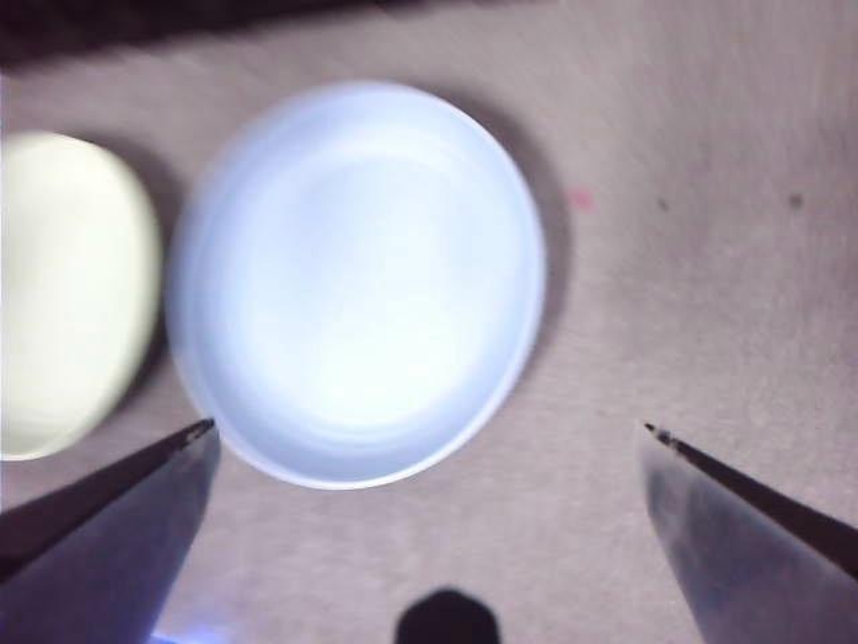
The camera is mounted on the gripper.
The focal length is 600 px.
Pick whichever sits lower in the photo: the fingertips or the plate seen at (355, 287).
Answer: the fingertips
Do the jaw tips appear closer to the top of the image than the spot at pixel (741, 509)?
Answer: yes
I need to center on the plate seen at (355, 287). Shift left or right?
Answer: left
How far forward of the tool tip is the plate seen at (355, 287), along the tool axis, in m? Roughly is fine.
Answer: 0.19 m
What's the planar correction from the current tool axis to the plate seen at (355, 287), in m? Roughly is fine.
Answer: 0.04 m left, then 0.03 m down
